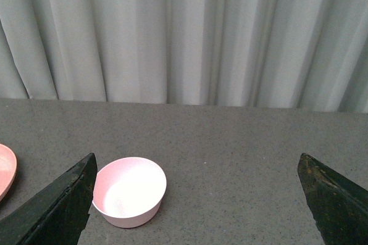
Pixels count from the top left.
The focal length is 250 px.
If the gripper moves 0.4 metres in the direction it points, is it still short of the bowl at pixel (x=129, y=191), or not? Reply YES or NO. NO
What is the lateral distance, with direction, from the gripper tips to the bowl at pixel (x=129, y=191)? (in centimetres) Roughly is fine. For the fingers to line up with the bowl at pixel (x=129, y=191), the hand should shift 9 centimetres to the left.
